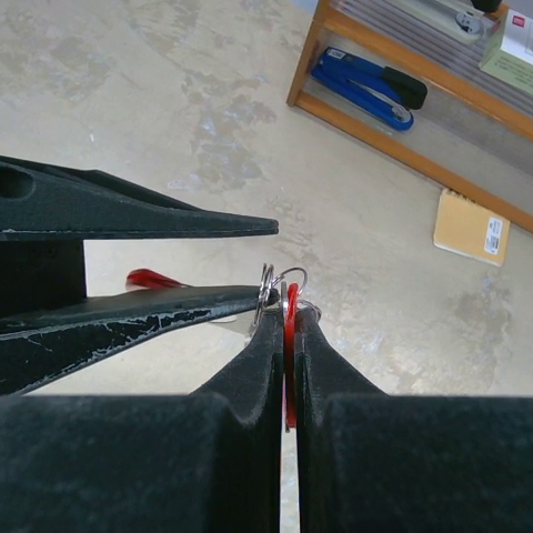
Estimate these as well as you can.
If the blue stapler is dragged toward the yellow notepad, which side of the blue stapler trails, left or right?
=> left
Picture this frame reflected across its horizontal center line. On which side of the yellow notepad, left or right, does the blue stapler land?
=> left
